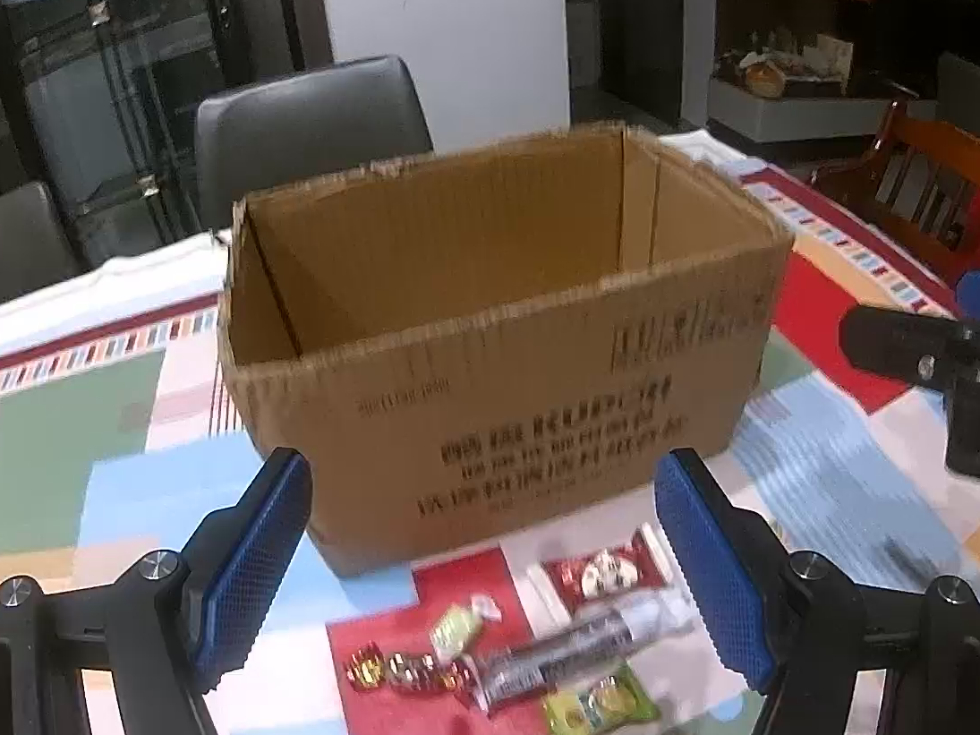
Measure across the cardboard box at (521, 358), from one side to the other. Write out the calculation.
Real size: about 19.8 cm
Edge pixels: (465, 152), (563, 511)
Size in the image = sqrt((563 - 465)^2 + (511 - 152)^2) = 372 px
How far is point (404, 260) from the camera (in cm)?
31.8
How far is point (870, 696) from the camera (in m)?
0.162
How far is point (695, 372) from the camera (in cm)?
22.9
